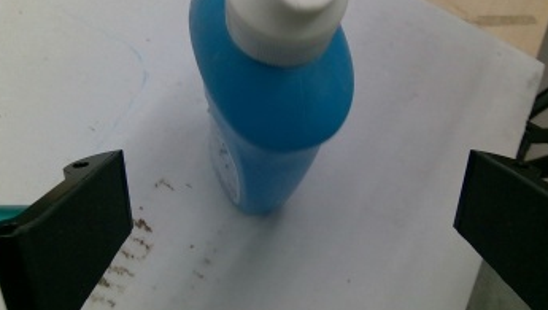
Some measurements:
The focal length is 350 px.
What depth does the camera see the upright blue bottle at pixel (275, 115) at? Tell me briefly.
About 10.6 centimeters from the camera.
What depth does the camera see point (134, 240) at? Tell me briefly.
About 24.4 centimeters from the camera.
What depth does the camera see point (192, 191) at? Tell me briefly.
About 25.9 centimeters from the camera.
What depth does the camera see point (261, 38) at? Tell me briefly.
About 8.9 centimeters from the camera.
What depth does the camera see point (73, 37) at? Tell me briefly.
About 28.2 centimeters from the camera.
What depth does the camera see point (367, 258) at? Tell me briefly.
About 26.1 centimeters from the camera.
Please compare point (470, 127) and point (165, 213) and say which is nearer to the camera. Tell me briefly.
Point (165, 213) is closer to the camera.
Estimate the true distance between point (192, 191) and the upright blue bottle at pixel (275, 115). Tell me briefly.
Close to 17.0 centimeters.
